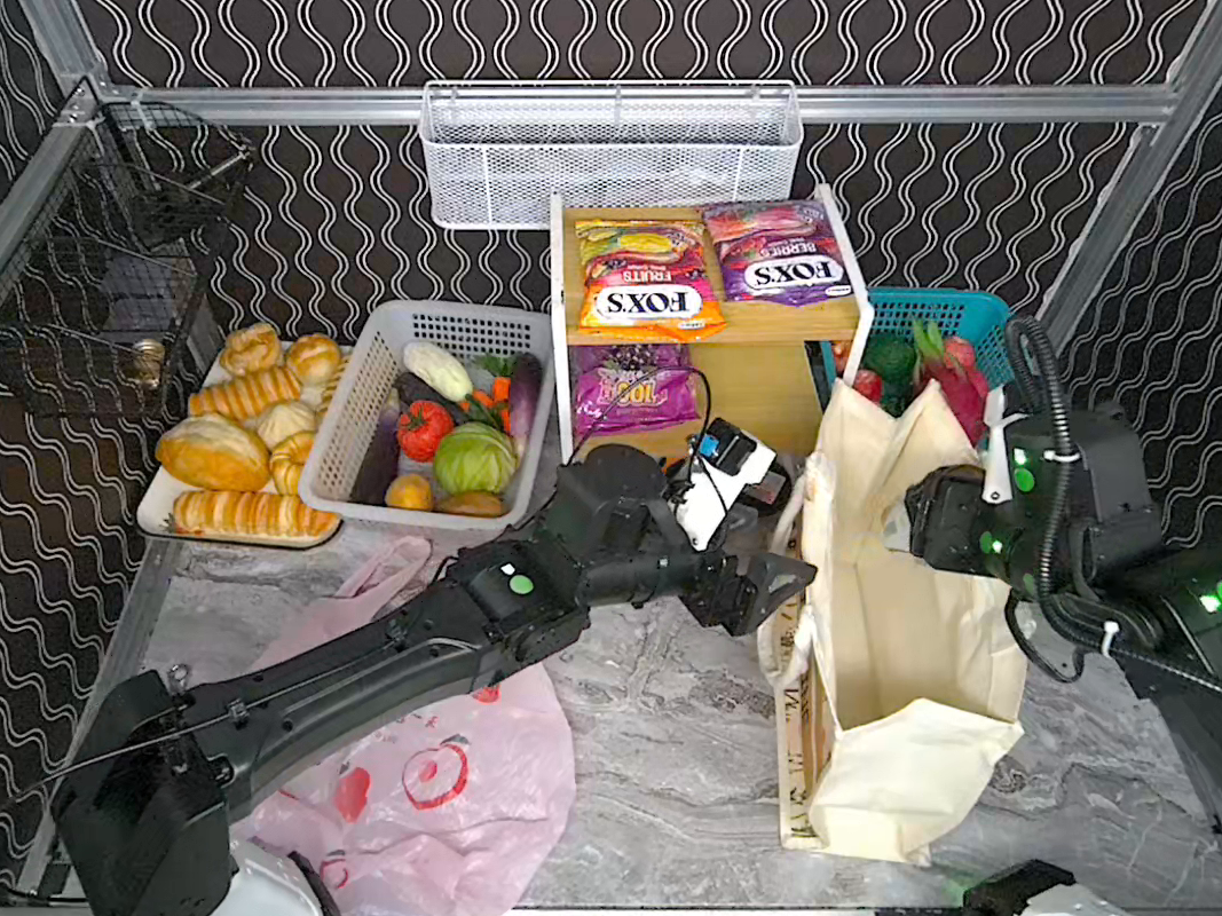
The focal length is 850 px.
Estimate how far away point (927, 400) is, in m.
0.81
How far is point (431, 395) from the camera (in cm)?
113.3
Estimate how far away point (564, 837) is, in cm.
81.4
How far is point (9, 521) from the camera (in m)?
0.82
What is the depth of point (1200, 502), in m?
0.91
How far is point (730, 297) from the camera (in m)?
0.81
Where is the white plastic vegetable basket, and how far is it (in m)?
(434, 415), 1.071 m
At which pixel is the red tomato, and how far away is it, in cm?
(422, 425), 106.3 cm
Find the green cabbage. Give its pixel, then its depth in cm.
(477, 458), 100.6 cm
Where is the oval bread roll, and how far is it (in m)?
(213, 452), 1.062 m
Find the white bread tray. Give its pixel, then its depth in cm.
(158, 512), 105.2 cm
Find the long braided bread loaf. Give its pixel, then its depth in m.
(199, 511), 1.033 m
